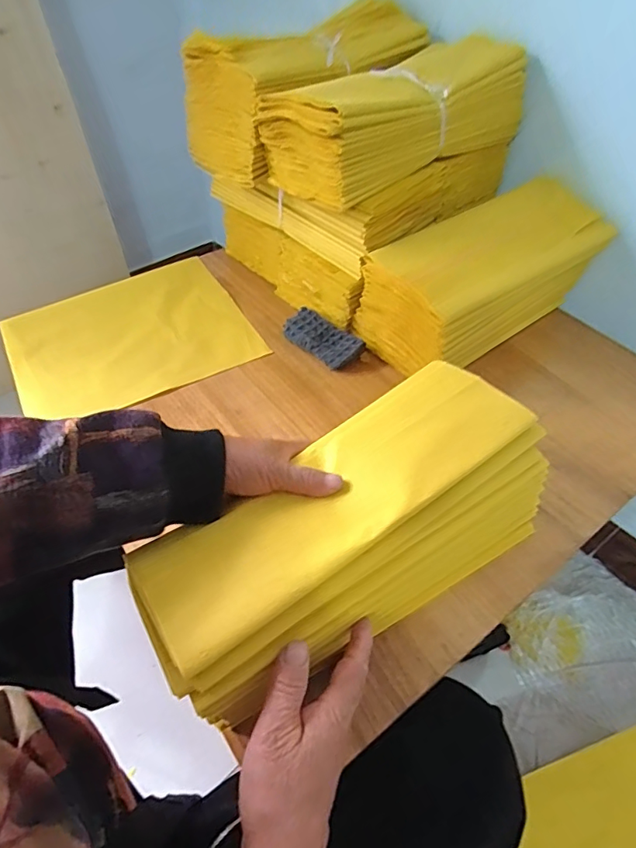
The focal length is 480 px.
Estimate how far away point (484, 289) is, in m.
0.557
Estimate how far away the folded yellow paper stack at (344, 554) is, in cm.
37.1
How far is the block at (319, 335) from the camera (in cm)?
63.6
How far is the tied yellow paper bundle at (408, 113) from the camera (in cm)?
60.1
